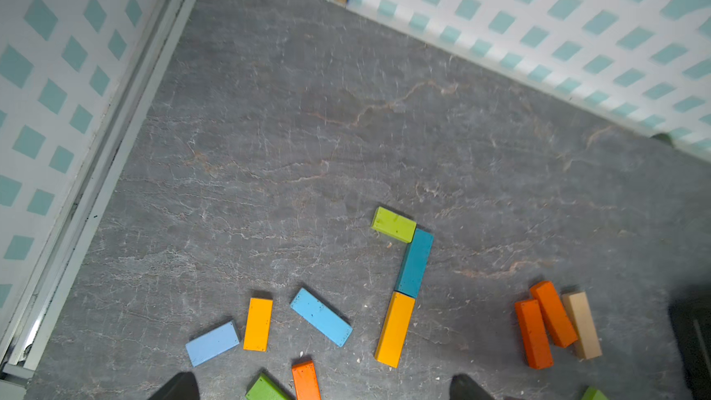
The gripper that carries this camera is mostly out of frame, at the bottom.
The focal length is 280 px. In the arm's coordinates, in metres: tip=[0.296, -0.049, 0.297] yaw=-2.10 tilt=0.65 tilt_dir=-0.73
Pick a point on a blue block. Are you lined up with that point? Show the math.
Blue block: at (305, 304)
Spot straight below the gripper: (289, 311)
Offset right in the picture ≈ 0.019 m
Offset up in the picture ≈ 0.010 m
Picture right, in the arm's axes = (cos(yaw), sin(yaw)) = (cos(-2.10), sin(-2.10)) = (-0.505, -0.863)
Picture up, in the arm's axes = (-sin(yaw), cos(yaw)) = (0.863, -0.505)
Move = offset right × picture right + offset up × picture up = 0.019 × (-0.505, -0.863) + 0.010 × (0.863, -0.505) = (-0.001, -0.021) m
Goal = tip + move = (0.296, -0.049) + (-0.001, -0.021) = (0.295, -0.070) m
Distance to move = √((-0.001)² + (-0.021)²) = 0.021 m
Lined up (within 0.02 m)? 0.021 ≥ 0.02, so no
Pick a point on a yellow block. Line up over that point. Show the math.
Yellow block: at (400, 307)
Spot straight below the gripper: (289, 311)
Offset right in the picture ≈ 0.153 m
Offset up in the picture ≈ 0.005 m
Picture right, in the arm's axes = (cos(yaw), sin(yaw)) = (cos(-2.10), sin(-2.10)) = (-0.505, -0.863)
Picture up, in the arm's axes = (-sin(yaw), cos(yaw)) = (0.863, -0.505)
Move = offset right × picture right + offset up × picture up = 0.153 × (-0.505, -0.863) + 0.005 × (0.863, -0.505) = (-0.073, -0.135) m
Goal = tip + move = (0.296, -0.049) + (-0.073, -0.135) = (0.223, -0.184) m
Distance to move = √((-0.073)² + (-0.135)²) = 0.153 m
Lined up before the move (within 0.02 m)? 0.153 ≥ 0.02, so no
